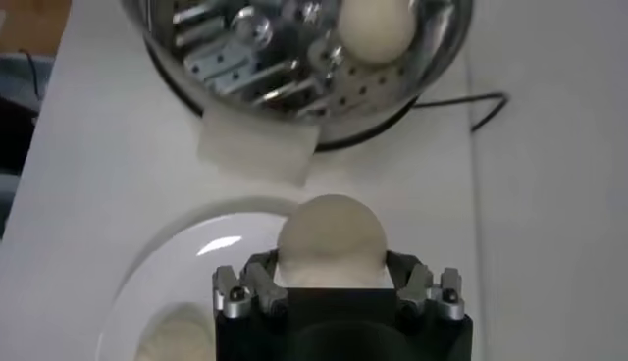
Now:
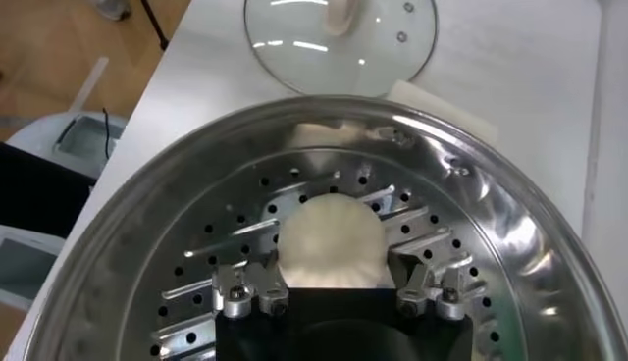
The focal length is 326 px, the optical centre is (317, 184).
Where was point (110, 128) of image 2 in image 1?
[36, 65]
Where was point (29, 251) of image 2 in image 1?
out of view
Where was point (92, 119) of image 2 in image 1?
[9, 60]
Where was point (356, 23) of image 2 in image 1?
out of view
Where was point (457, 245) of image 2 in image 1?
out of view
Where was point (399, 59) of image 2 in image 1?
out of view
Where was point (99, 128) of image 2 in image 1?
[22, 70]
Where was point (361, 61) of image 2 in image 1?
out of view
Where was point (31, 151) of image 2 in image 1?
out of view
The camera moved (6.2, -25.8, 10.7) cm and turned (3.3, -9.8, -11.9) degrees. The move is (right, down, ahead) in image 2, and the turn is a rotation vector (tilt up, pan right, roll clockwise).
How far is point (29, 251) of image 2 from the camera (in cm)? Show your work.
Match in image 1: out of view, so can't triangulate
Depth ~ 85.5 cm
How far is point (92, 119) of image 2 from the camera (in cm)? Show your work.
Match in image 1: (9, 60)
Lens distortion: small
Without the rotation = (9, 60) rotated by (-3.3, 9.8, 11.9) degrees = (130, 48)
Disparity in y = 48 - 119 = -71 px
Pixels from centre = 48 - 184 = -136 px
Depth = (focal length * move down - pixels from centre * move ahead) / disparity = (326 * (-25.8) - (-136) * 10.7) / (-71) = (-8410.8 - (-1455.2)) / (-71) = -6955.6 / (-71) = 98.0 cm
